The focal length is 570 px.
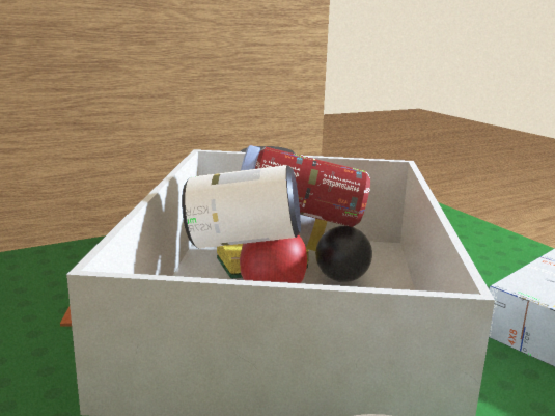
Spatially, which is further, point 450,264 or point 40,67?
point 40,67

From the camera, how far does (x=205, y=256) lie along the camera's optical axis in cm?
73.4

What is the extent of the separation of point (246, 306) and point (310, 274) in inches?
11.55

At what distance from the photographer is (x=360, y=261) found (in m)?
0.642

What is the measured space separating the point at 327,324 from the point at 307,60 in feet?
2.987

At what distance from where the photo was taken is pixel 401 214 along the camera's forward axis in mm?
783

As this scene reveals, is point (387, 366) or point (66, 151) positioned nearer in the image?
point (387, 366)

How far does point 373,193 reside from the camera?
0.777 m

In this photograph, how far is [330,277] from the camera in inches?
26.01

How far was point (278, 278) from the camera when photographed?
594mm

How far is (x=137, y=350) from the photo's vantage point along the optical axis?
1.394 feet

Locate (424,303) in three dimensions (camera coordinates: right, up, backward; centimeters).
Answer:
(10.2, -6.6, -39.3)

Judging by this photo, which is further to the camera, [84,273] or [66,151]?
[66,151]

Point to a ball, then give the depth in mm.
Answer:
[343, 253], 638 mm

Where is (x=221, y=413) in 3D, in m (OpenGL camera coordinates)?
(-0.043, -0.157, -0.437)

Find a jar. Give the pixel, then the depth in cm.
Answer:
(318, 185), 62.9 cm

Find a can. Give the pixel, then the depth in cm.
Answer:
(241, 206), 55.1 cm

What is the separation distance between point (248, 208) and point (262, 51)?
693 millimetres

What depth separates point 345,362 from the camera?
41.4 centimetres

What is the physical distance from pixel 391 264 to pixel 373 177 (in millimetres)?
122
